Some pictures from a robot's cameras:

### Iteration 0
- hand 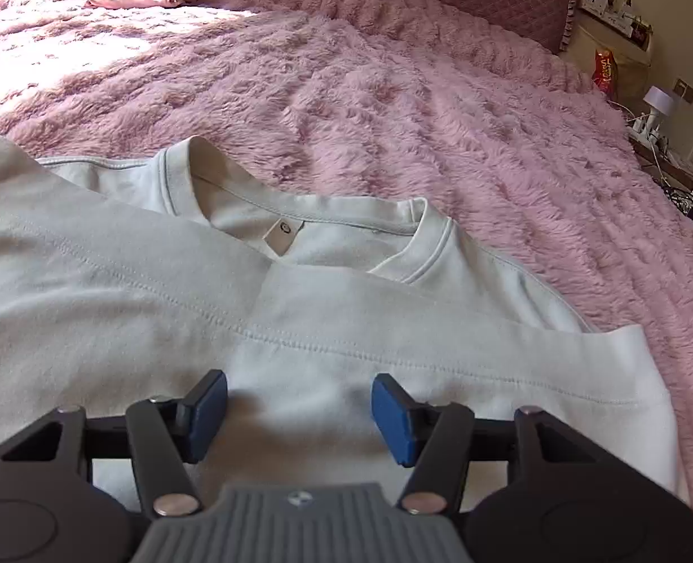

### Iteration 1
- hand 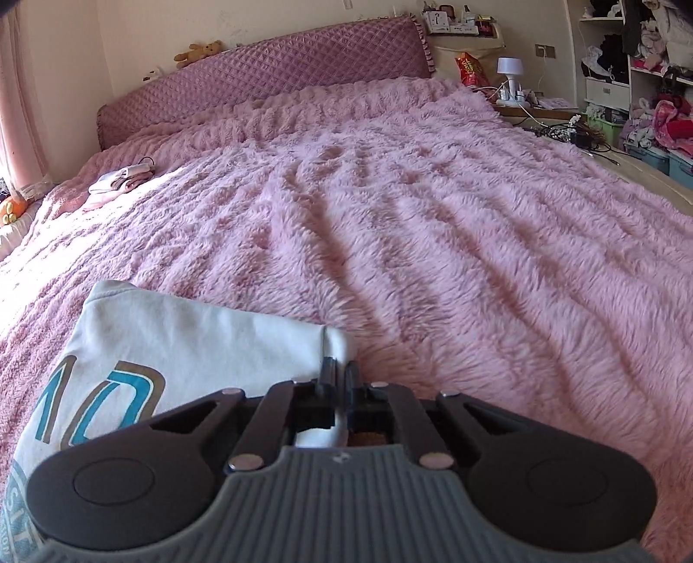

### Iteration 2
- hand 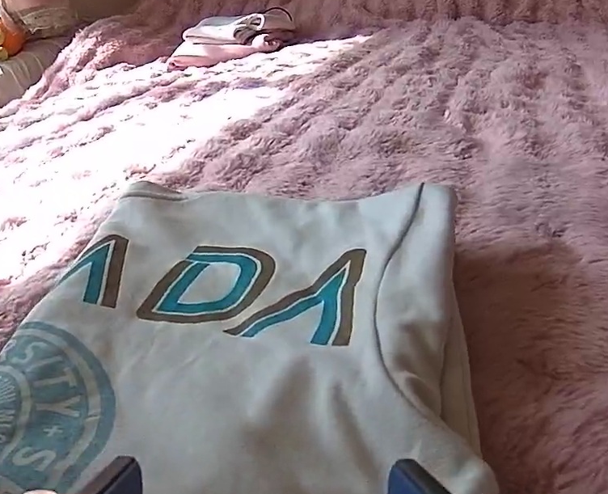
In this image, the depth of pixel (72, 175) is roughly 26 in.
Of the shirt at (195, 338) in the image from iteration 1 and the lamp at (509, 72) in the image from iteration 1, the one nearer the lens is the shirt.
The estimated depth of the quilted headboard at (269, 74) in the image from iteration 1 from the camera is 55 in.
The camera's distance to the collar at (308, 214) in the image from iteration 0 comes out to 11 in.
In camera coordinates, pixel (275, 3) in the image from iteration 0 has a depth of 43 in.
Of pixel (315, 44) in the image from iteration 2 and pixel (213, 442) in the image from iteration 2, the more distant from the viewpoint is pixel (315, 44) in the image from iteration 2.
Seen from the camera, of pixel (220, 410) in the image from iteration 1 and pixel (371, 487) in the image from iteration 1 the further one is pixel (220, 410) in the image from iteration 1.
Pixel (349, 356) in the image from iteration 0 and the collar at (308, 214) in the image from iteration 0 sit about 5 in from each other.
